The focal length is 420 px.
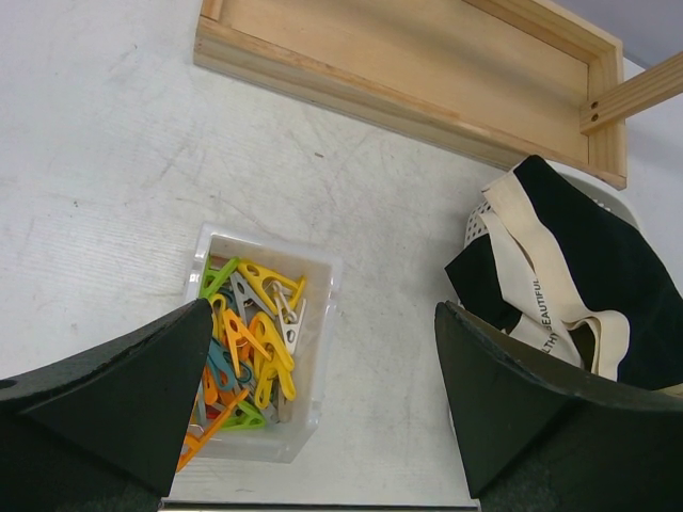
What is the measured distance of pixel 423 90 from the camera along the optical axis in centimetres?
51.2

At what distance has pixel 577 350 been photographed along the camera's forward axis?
1.204 ft

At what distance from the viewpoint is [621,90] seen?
1.860 feet

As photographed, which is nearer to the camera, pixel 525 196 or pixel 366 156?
pixel 525 196

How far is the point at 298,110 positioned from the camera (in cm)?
44.9

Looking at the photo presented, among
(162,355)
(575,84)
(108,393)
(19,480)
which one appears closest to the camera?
(19,480)

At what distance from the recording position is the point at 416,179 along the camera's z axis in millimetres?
496

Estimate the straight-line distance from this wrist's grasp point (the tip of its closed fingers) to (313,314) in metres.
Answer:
0.220

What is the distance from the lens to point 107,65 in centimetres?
38.0

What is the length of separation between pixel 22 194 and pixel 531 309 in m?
0.444

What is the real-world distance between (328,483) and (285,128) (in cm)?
35.9

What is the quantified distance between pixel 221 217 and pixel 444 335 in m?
0.309

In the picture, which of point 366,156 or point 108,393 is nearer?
point 108,393

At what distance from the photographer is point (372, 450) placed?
0.425 m

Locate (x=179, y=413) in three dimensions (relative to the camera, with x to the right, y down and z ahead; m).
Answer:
(-0.045, 0.043, 0.119)

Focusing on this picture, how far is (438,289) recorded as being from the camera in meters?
0.484

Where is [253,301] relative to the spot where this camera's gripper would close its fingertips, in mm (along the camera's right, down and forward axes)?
(-71, 19, 223)

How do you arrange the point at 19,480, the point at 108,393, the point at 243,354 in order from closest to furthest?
1. the point at 19,480
2. the point at 108,393
3. the point at 243,354

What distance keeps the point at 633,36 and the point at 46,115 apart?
2.881 ft

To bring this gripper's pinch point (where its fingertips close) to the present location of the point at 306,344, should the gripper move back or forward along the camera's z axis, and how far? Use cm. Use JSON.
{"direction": "forward", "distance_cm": 21.5}

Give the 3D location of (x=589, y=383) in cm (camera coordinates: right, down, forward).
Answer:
(4.7, 2.3, 7.7)

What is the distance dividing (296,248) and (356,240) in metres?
0.121

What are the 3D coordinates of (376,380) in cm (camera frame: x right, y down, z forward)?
(3.9, 12.5, 43.8)

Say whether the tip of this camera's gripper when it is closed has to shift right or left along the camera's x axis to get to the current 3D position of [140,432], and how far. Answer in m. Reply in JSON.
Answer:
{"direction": "left", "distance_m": 0.041}

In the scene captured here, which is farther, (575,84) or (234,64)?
(575,84)

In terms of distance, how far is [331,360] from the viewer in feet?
1.385

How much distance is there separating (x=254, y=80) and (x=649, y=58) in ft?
2.429
